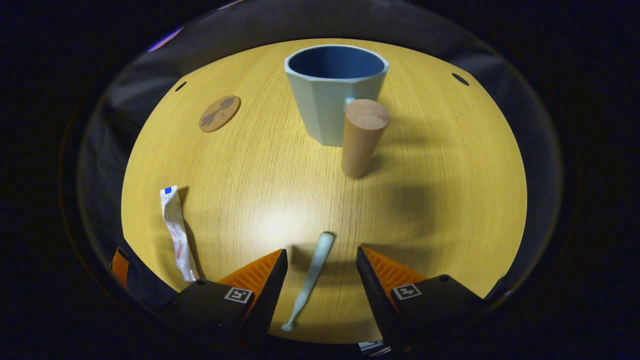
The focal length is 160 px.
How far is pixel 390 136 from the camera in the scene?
0.172 meters

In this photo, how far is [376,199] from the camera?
0.158 m

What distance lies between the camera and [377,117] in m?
0.070

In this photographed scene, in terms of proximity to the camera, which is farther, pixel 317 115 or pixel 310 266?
pixel 310 266

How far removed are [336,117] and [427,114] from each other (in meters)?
0.163

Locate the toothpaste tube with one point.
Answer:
(176, 231)

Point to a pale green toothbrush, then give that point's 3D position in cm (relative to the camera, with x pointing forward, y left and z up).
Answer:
[312,272], at (14.0, 0.8, -10.1)

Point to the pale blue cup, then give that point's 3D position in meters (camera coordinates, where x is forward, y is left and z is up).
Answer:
(334, 92), at (0.090, -0.009, 0.068)

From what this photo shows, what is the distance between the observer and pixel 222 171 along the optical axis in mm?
179

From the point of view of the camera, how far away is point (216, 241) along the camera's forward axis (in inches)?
6.27

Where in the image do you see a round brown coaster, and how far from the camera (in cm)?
(220,113), 20.0 cm

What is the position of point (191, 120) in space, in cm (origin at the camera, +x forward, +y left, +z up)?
(20.9, 24.7, 13.8)

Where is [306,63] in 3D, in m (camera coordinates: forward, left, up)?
(0.108, 0.013, 0.127)

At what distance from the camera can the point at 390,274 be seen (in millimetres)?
89

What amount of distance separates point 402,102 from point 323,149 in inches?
5.79

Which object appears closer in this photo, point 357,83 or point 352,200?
point 357,83

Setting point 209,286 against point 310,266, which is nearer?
point 209,286

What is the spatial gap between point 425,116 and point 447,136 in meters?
0.045

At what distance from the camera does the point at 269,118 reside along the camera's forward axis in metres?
0.192

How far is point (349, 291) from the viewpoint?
137 millimetres

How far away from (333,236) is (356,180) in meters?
0.069

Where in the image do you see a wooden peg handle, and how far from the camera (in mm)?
[361, 135], 77 mm
